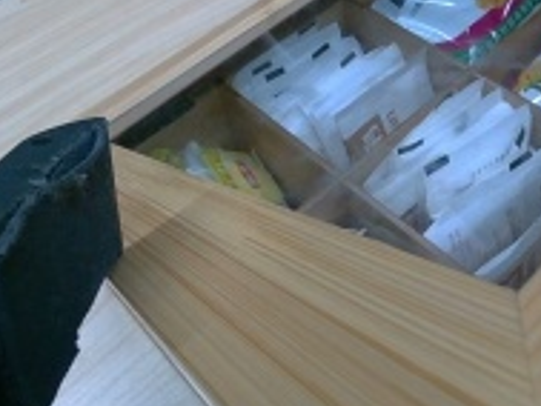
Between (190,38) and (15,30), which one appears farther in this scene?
(15,30)

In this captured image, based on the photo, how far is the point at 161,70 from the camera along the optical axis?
9.58 inches

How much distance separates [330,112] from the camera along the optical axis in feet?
0.79

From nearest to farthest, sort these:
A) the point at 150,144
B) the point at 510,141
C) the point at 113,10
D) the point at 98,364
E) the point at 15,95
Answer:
the point at 510,141, the point at 150,144, the point at 98,364, the point at 15,95, the point at 113,10

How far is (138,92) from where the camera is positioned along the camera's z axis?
237mm

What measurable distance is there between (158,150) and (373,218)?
89mm

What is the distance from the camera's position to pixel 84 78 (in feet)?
1.22

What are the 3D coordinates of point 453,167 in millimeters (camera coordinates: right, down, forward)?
(62, -12, 204)

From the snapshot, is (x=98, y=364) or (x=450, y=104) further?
(x=98, y=364)

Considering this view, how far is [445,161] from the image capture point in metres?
0.20

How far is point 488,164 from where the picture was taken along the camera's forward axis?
205 mm

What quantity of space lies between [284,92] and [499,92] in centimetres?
8.4

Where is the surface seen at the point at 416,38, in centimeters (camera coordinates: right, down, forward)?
(5.9, -6.7, 24.5)

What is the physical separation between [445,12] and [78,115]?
208mm

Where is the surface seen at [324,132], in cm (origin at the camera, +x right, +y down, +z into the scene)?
(2.1, -2.7, 23.6)

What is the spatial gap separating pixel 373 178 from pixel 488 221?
1.61 inches

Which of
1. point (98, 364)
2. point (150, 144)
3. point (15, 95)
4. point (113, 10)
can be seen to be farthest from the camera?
point (113, 10)

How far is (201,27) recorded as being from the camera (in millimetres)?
383

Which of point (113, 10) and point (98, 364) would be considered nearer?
point (98, 364)

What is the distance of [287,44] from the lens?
0.849 feet

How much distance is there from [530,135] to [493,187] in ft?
0.08

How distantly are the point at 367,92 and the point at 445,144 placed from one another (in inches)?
1.69

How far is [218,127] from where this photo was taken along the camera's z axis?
248mm
